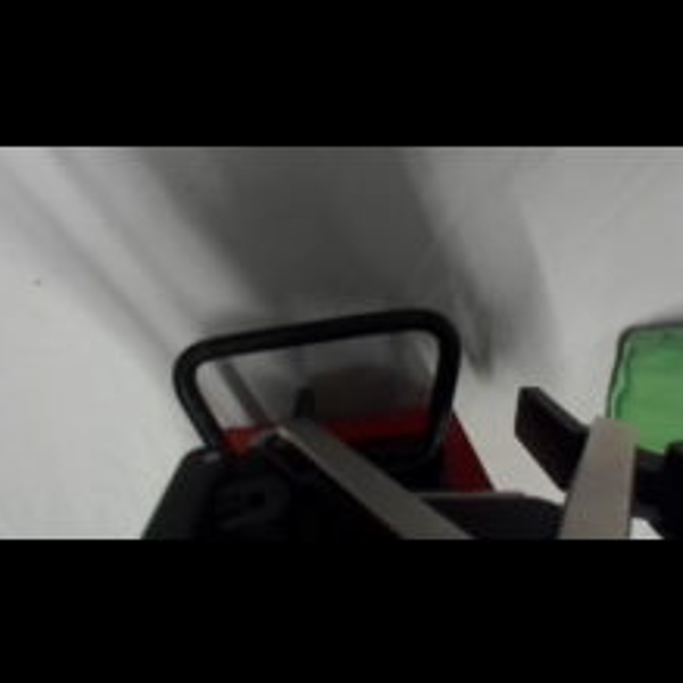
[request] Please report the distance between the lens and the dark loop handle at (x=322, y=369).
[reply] approx. 18.0 cm
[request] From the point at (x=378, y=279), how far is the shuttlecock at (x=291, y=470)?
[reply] not in the image
